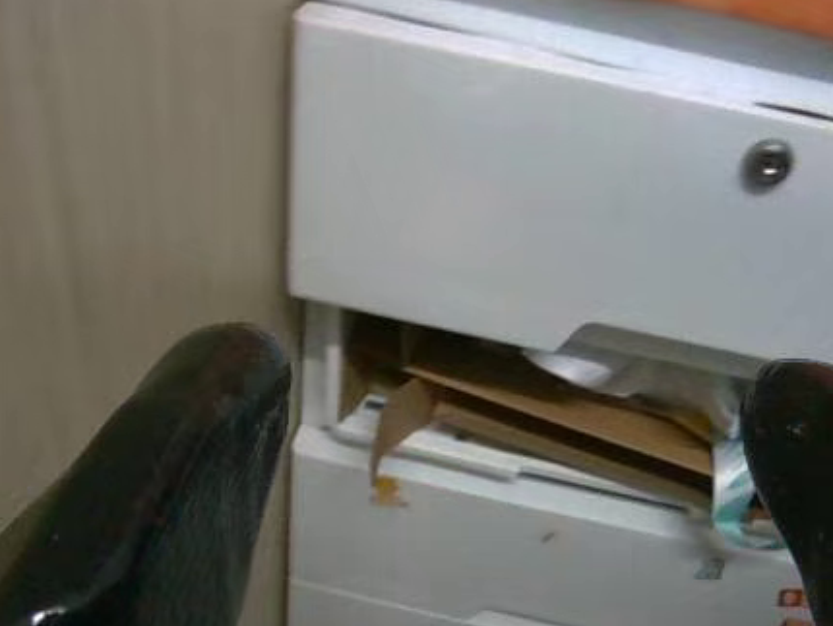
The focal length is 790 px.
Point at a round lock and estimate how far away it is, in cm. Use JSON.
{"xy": [768, 161], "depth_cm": 35.2}
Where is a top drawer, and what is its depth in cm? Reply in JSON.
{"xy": [496, 190], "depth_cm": 37.8}
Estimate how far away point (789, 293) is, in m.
0.392
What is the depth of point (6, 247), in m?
0.196
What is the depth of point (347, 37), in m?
0.344
